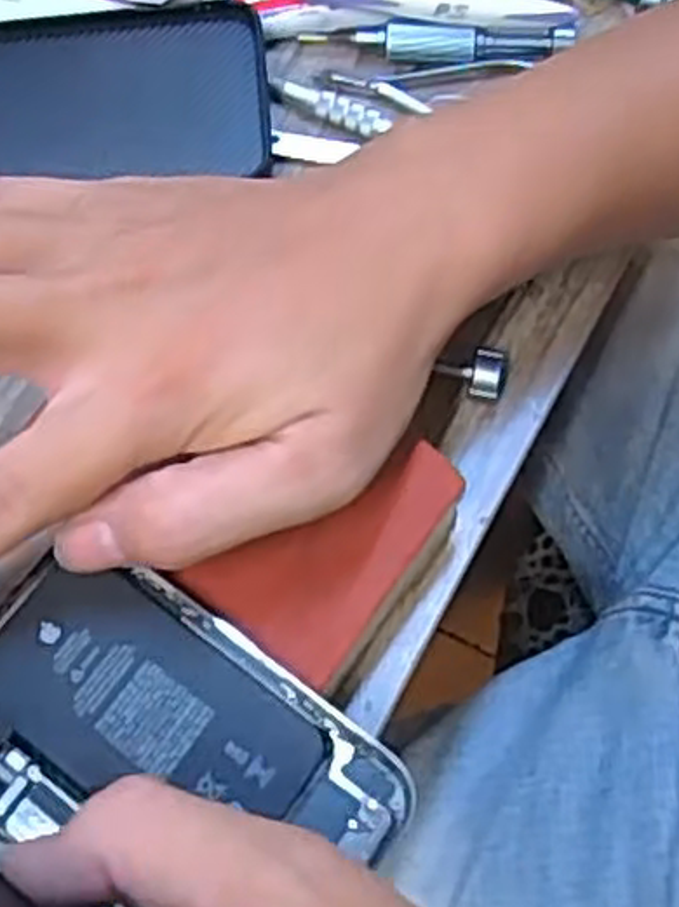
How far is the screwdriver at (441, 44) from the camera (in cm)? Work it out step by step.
Edge pixels: (269, 35), (572, 44)
Physical size across the line of sight ≈ 11.8 cm
Apparent size = √((572 - 269)² + (44 - 35)²) = 303 px
Focal length ≈ 1110 px
Depth = focal length × physical size / apparent size = 1110 × 11.8 / 303 = 43.2 cm
